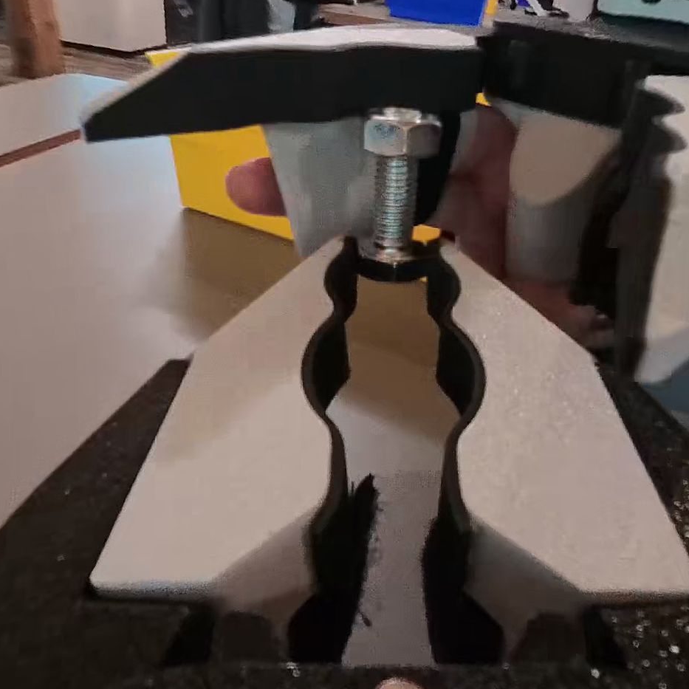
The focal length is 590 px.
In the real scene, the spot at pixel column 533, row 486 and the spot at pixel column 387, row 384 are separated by 0.21 m, point to point.
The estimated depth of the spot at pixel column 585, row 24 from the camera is 0.16 m.
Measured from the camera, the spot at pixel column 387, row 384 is 0.28 m away.
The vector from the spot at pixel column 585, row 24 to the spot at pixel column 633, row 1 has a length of 0.02 m.
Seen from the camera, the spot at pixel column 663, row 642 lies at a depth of 0.06 m.
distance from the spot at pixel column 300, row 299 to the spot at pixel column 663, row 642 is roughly 0.08 m
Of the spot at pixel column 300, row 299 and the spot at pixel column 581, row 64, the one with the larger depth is the spot at pixel column 581, row 64.
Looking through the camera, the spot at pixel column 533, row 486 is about 0.07 m away.
